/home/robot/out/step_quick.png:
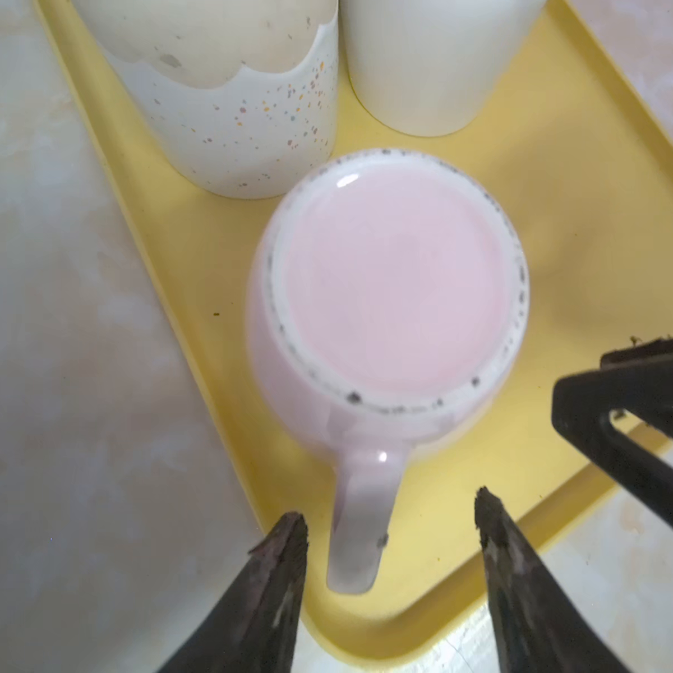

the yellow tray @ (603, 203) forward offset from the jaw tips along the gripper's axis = 151mm
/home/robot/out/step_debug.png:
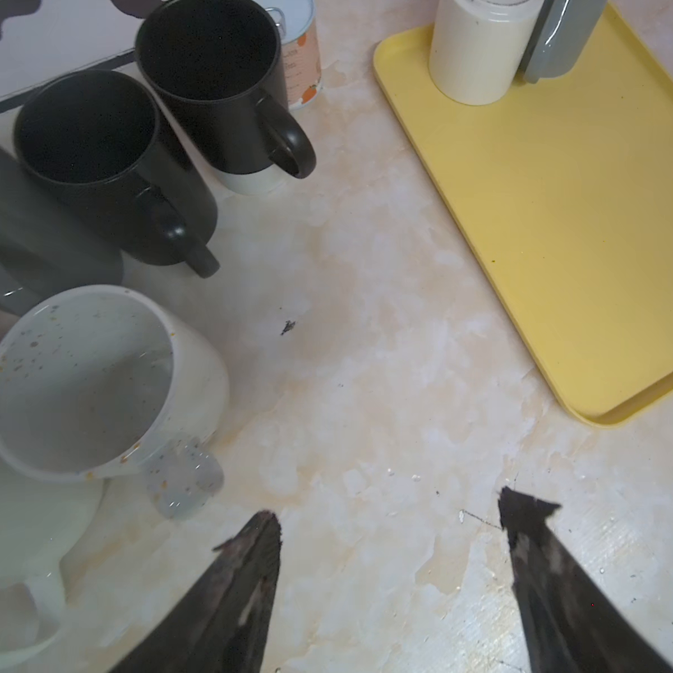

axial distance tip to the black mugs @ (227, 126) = 209mm
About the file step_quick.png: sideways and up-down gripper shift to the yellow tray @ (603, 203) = right 121mm and up 48mm
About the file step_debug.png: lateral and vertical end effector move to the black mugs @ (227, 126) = left 102mm and up 83mm
